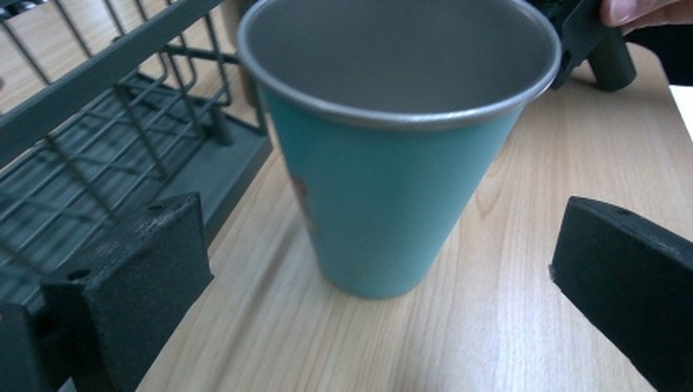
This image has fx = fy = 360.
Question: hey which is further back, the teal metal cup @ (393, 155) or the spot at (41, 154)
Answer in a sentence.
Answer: The spot at (41, 154), it's more distant.

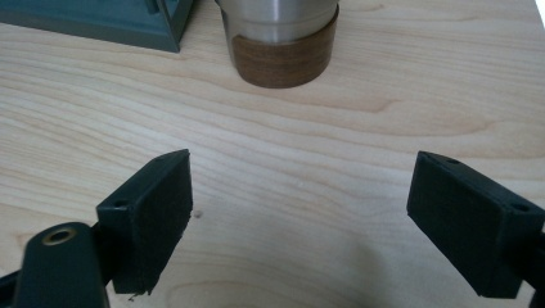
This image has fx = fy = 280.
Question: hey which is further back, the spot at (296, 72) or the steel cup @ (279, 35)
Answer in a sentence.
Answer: The spot at (296, 72), it's more distant.

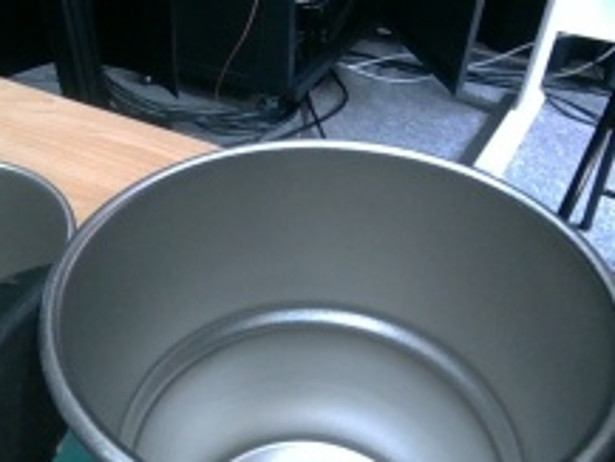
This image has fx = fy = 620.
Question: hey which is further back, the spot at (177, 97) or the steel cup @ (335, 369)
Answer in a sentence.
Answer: The spot at (177, 97), it's more distant.

